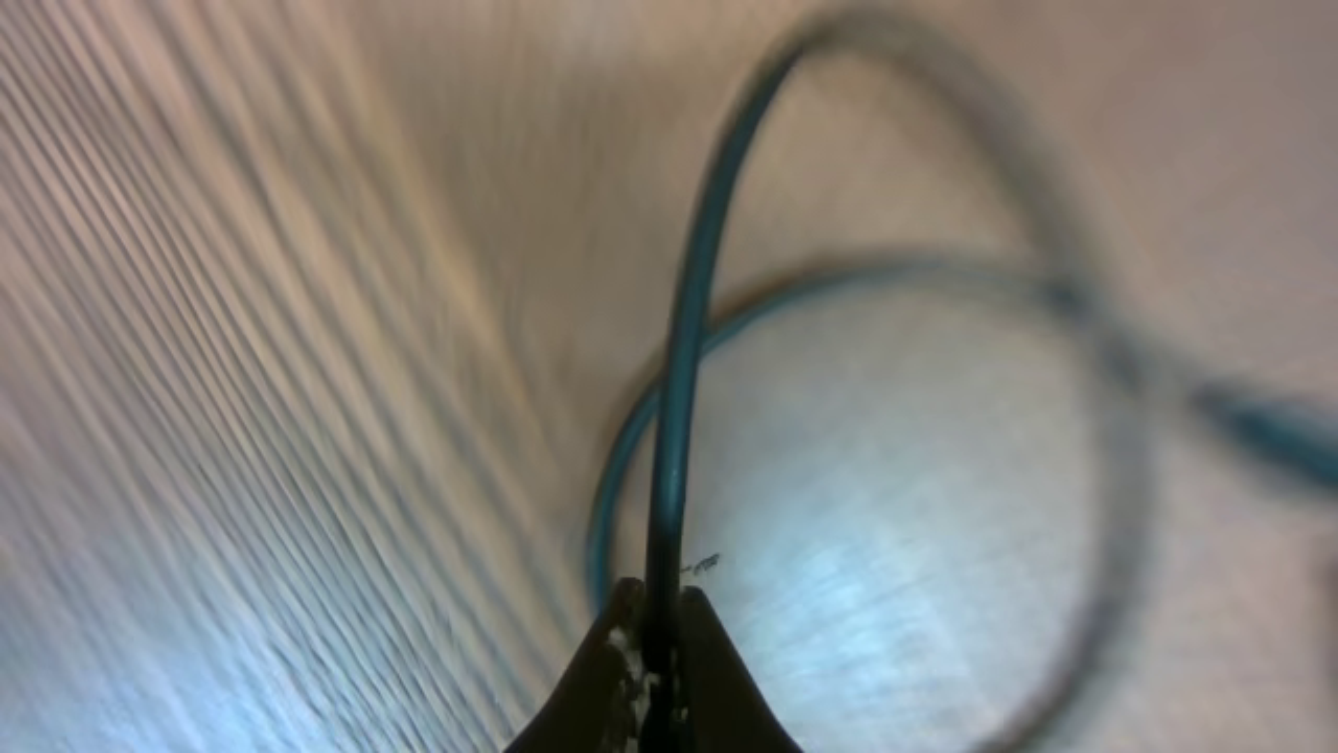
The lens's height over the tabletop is 13.5 centimetres.
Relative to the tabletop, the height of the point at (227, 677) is 0.0 centimetres.
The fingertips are 3.9 centimetres off the tabletop.
